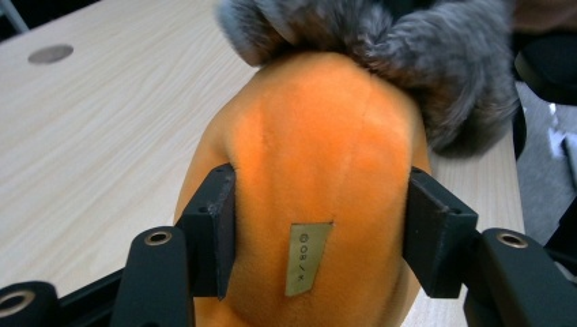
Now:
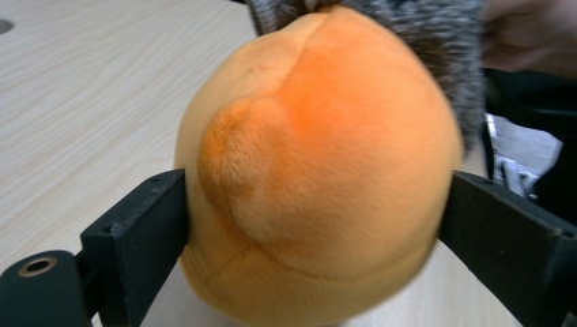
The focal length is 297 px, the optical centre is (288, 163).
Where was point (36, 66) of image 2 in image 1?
[91, 83]
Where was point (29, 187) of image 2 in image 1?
[92, 187]
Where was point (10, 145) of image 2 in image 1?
[76, 153]
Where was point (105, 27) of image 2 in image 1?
[145, 42]
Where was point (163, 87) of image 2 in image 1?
[196, 93]
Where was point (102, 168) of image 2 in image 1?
[147, 169]
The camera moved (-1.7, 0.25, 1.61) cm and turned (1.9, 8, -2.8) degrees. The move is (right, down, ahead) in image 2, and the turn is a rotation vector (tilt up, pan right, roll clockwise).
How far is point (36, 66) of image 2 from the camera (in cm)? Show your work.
Match in image 1: (91, 83)
Lens distortion: small
Without the rotation = (91, 83) rotated by (-1.9, -8, 2.8) degrees = (32, 74)
Parallax in y = 74 - 66 = 8 px, too small to triangulate
Depth ≈ 27.7 cm
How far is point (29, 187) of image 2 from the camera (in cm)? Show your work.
Match in image 1: (92, 187)
Lens distortion: small
Without the rotation = (92, 187) rotated by (-1.9, -8, 2.8) degrees = (24, 188)
Parallax in x = 24 - 29 = -5 px, too small to triangulate
Depth ≈ 18.7 cm
